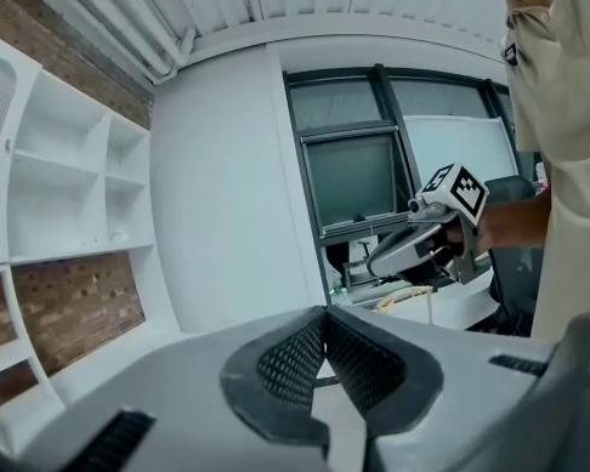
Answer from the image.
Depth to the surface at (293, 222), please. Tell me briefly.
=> Depth: 114.9 cm.
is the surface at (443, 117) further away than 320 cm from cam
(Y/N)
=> N
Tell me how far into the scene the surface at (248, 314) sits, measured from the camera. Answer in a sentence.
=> It's about 119.6 cm away.
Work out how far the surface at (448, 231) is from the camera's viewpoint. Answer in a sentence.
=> It's 17.8 cm away.
